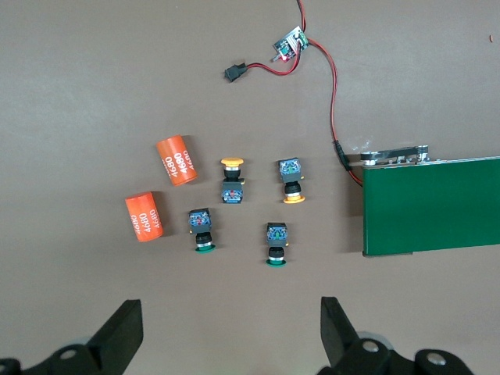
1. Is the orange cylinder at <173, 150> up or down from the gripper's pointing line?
up
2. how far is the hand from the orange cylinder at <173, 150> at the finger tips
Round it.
~39 cm
